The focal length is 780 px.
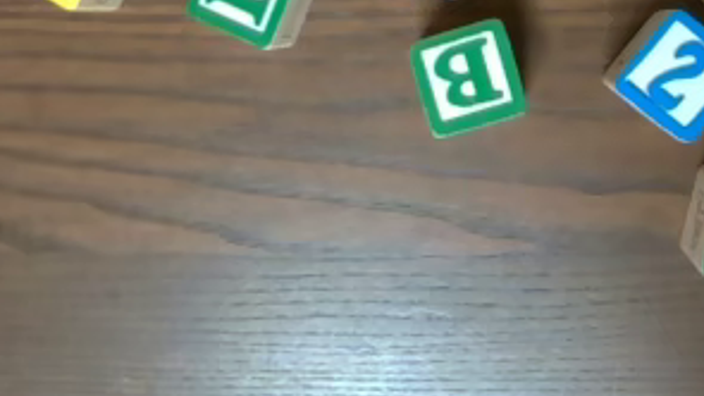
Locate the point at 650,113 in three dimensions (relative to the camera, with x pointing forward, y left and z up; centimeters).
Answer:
(22.5, -8.9, 2.5)

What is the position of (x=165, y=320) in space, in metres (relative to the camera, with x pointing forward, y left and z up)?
(0.305, 0.071, -0.047)

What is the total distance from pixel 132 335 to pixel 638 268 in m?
0.192

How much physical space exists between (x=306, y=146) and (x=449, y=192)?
54mm

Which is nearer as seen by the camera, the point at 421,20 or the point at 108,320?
the point at 421,20

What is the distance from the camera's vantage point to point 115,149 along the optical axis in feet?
0.959

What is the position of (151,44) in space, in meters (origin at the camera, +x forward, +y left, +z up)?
(0.281, 0.071, 0.055)

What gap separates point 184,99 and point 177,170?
2.7cm

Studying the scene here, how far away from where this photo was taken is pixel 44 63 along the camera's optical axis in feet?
0.950

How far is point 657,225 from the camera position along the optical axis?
263mm

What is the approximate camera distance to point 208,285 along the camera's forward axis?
29.8 centimetres

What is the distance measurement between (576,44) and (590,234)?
0.067 meters

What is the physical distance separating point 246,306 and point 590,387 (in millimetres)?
131

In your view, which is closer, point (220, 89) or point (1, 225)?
point (220, 89)

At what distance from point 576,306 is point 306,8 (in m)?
0.142

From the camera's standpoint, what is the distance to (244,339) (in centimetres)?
30.1

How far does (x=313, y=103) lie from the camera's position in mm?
275

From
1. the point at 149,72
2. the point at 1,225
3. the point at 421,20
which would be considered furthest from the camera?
the point at 1,225

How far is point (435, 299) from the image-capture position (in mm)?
283

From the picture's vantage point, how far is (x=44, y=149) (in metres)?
0.297

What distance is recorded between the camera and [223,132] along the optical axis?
283mm

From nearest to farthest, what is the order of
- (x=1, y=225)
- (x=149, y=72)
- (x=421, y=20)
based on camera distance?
(x=421, y=20) < (x=149, y=72) < (x=1, y=225)

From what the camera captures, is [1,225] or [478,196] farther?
[1,225]
